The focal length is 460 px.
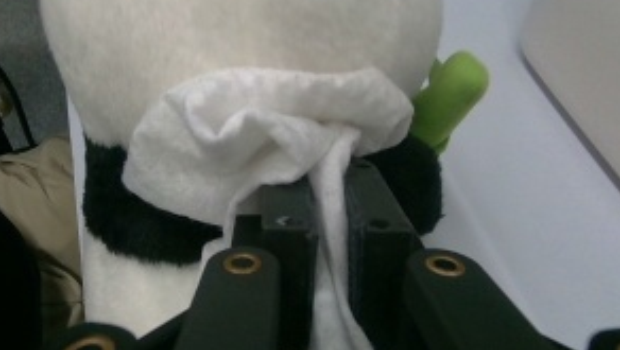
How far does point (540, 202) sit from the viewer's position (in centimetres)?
27.9

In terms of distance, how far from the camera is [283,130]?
90 mm

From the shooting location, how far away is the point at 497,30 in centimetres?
35.4

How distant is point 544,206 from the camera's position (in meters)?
0.277

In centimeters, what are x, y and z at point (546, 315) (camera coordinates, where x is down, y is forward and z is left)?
(7.0, 24.5, -11.8)

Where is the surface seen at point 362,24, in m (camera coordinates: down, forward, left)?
(-0.033, 0.101, -0.011)

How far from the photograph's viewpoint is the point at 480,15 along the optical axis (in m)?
0.362

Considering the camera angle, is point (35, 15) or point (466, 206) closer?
point (466, 206)

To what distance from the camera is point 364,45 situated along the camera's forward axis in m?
0.104

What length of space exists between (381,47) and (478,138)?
0.216m

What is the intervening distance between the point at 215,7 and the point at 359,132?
5.0 centimetres

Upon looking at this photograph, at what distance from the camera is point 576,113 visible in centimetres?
29.6

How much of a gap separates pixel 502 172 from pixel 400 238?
0.773ft

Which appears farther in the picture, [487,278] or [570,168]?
[570,168]

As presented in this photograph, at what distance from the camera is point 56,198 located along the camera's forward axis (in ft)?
1.239

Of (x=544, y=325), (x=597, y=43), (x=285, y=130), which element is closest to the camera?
(x=285, y=130)

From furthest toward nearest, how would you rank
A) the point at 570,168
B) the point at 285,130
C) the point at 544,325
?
1. the point at 570,168
2. the point at 544,325
3. the point at 285,130

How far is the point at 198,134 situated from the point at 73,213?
0.341 meters

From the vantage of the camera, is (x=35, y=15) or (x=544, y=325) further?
(x=35, y=15)

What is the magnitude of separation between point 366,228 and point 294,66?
0.140ft

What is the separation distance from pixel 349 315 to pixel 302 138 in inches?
1.35

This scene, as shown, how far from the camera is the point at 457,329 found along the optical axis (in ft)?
0.189

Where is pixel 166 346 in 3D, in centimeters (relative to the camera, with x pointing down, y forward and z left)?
(2.3, 6.2, 2.0)
